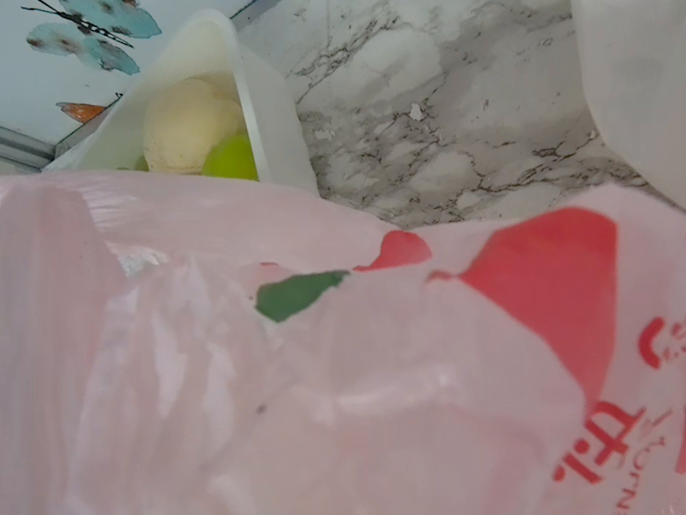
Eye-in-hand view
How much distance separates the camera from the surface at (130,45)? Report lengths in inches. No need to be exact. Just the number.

24

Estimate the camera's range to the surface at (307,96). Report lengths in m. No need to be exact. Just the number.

0.42

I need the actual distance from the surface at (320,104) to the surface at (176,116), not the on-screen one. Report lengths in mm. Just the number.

102

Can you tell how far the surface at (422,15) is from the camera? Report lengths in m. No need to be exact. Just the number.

0.35

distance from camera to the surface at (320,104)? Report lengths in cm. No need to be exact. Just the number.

41

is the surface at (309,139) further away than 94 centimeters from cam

Nope.

